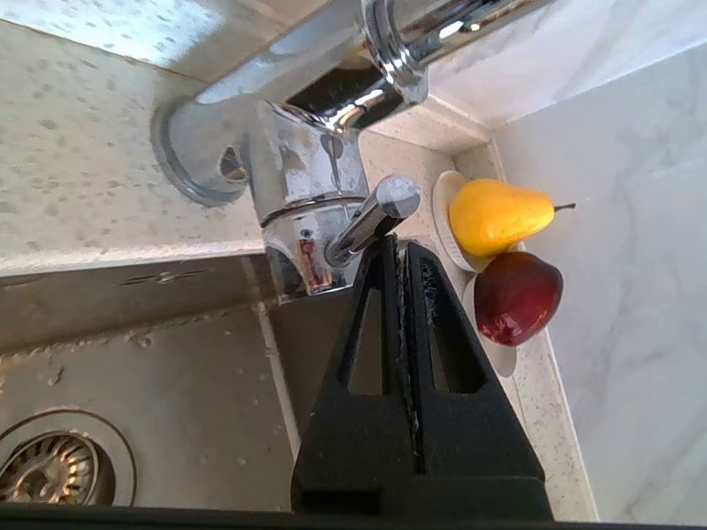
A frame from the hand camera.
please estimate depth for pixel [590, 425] Maybe 49.4 cm.
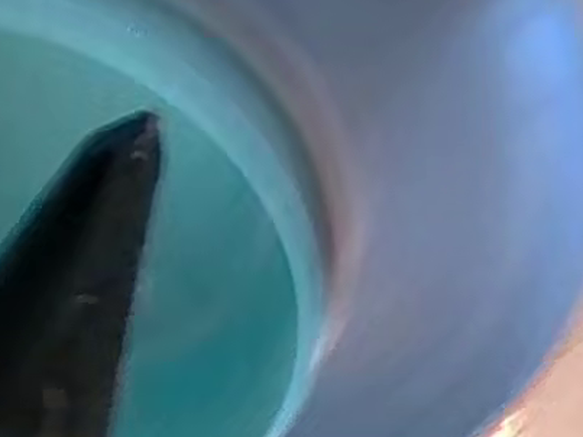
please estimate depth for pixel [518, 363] Maybe 26.2 cm.
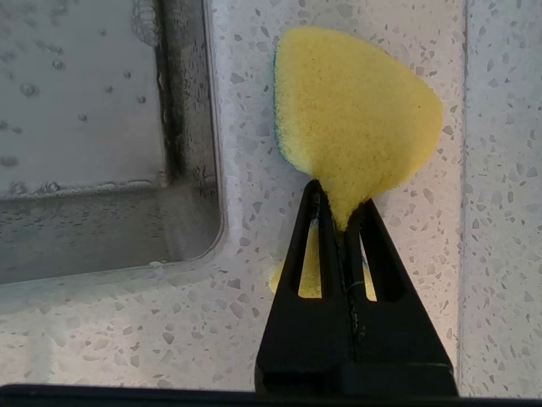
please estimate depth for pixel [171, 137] Maybe 29.9 cm.
